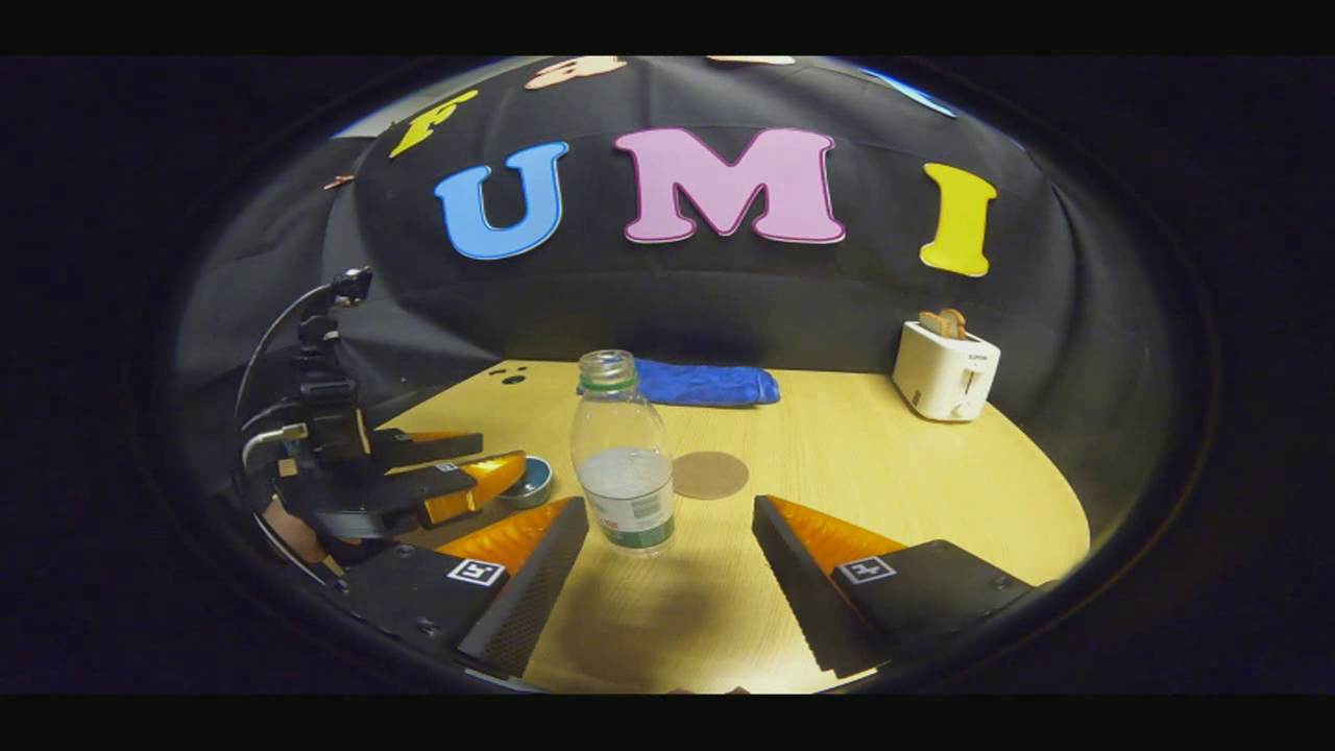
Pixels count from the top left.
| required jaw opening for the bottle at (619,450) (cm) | 6.3 |
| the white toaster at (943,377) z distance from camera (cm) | 43.8 |
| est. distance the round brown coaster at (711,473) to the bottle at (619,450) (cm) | 24.5 |
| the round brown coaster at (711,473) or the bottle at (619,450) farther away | round brown coaster |
